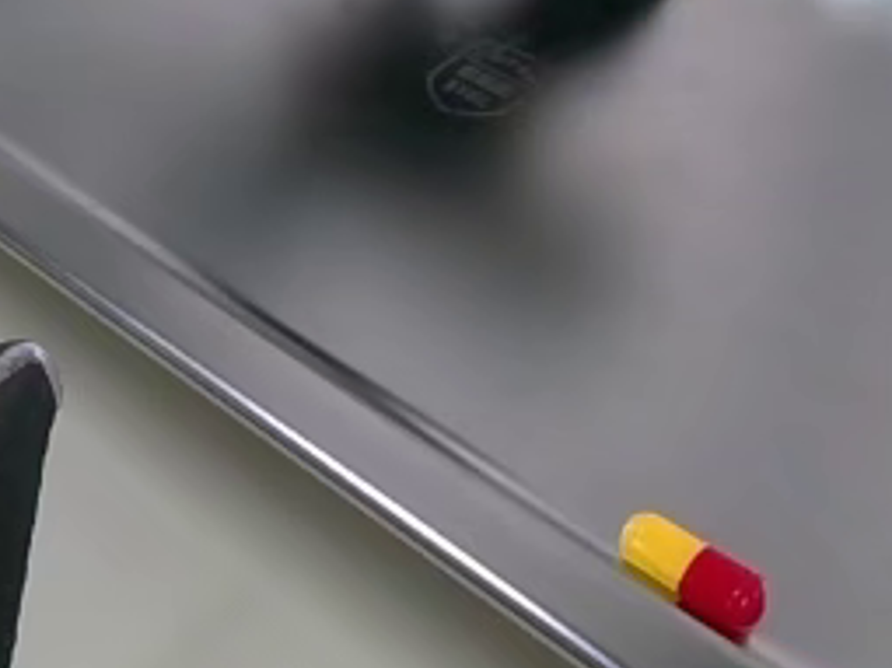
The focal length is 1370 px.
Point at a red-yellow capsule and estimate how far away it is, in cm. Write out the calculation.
Location: (690, 571)
Opposite edges: (625, 534), (762, 618)
Span in the image = √((762 − 625)² + (618 − 534)²) = 161 px
Real span ≈ 2.0 cm
Distance from the camera = focal length × real span / span in the image = 1370 × 2.0 / 161 = 17.0 cm
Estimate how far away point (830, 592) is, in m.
0.18
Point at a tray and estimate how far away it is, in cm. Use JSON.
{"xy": [169, 54], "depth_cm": 27.2}
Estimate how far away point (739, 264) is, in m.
0.22
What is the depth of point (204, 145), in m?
0.25
